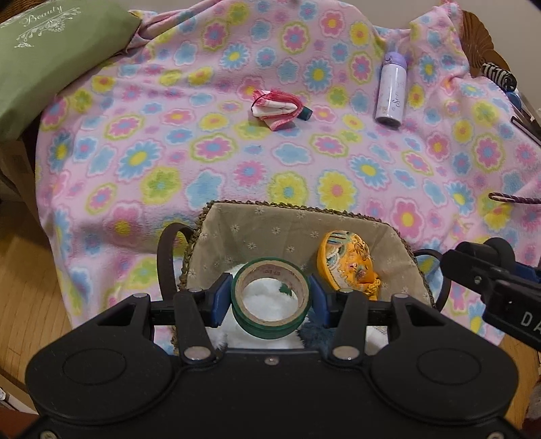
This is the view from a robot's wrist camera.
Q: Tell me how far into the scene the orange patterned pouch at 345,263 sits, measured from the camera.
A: 0.237 m
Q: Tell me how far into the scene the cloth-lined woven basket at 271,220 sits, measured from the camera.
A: 0.278 m
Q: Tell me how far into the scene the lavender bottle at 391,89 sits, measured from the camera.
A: 0.464 m
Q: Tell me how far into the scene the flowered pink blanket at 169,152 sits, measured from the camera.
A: 0.317 m
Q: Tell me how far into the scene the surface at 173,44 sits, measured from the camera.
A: 0.439 m
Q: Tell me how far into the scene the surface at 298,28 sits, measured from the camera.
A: 0.432 m
